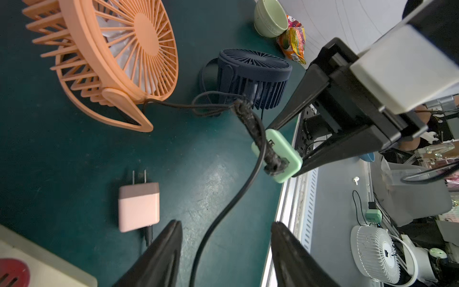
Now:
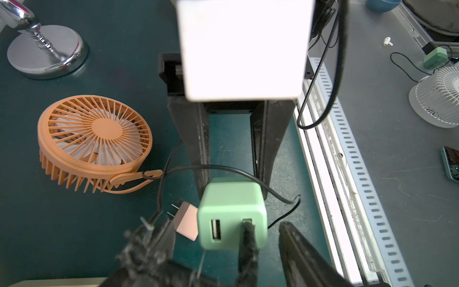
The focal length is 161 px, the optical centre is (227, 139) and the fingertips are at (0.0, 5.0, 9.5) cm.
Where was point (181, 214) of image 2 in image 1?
[138, 193]
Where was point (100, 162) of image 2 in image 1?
[117, 59]
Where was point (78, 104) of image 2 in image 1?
out of view
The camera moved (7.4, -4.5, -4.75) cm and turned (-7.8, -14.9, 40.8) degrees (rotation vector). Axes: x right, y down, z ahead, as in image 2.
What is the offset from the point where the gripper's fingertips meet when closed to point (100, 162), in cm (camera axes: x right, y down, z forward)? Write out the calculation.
Same point in image 1: (117, 59)
Lens distortion: small, but non-square pixels can throw off triangulation
Depth by eye ≈ 20.0 cm
Right of the camera ≈ -15.8 cm
Down from the camera ≈ 2.7 cm
From the fingertips = (right, down, depth) − fingertips = (-15.8, 2.7, 20.0) − (0.0, 5.0, 9.5) = (-15.8, -2.3, 10.5) cm
Between the fingers? no
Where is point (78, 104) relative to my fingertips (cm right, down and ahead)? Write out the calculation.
Same point in image 1: out of view, so can't triangulate
Depth by eye ≈ 22.6 cm
Right of the camera ≈ -21.0 cm
Down from the camera ≈ -4.6 cm
From the fingertips = (right, down, depth) − fingertips = (-21.0, -4.6, 22.6) − (0.0, 5.0, 9.5) = (-21.0, -9.6, 13.1) cm
Between the fingers? no
